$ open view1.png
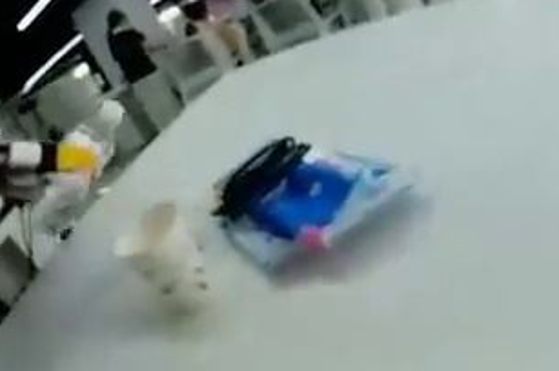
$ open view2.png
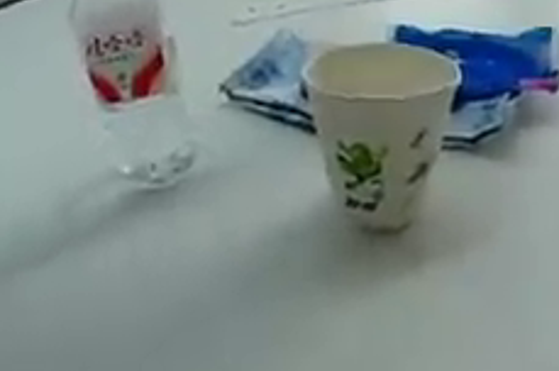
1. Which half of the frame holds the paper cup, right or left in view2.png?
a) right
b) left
a
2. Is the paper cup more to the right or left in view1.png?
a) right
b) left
b
